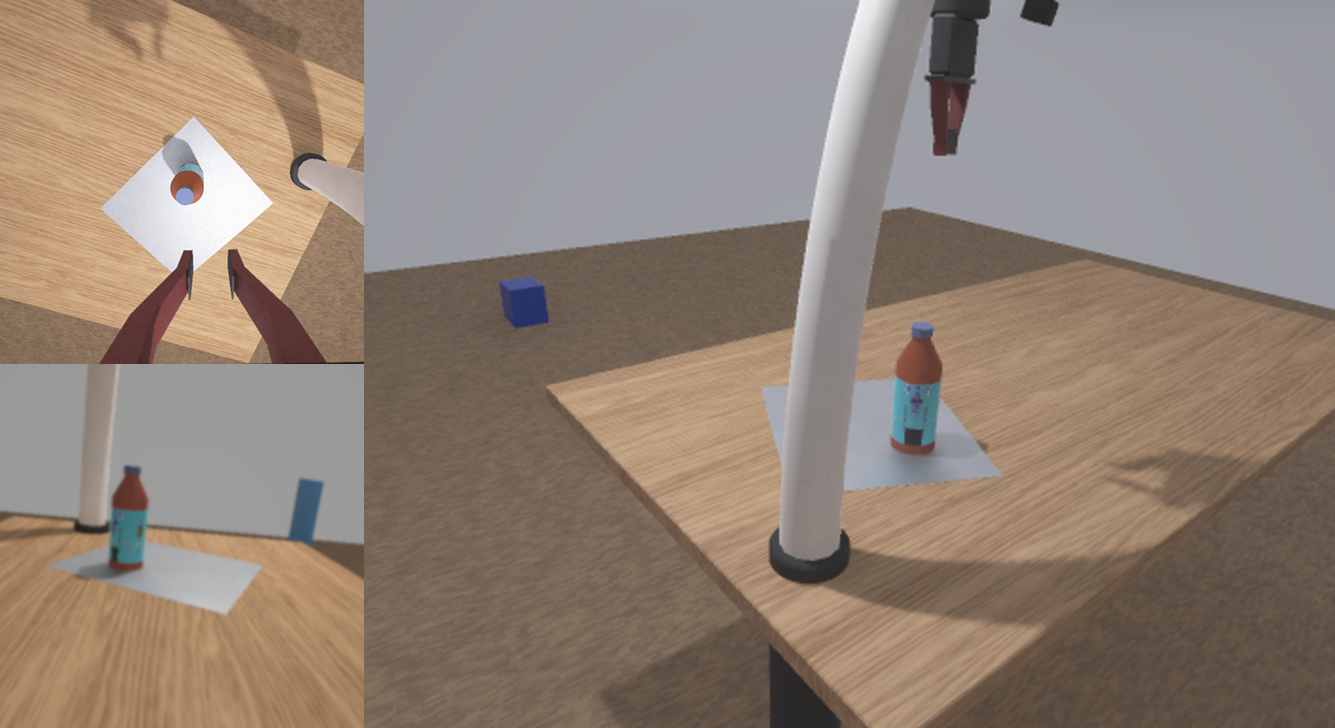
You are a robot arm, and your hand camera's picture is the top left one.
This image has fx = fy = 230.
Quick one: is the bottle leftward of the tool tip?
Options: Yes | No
Yes
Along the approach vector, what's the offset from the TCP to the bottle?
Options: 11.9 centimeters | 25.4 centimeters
25.4 centimeters
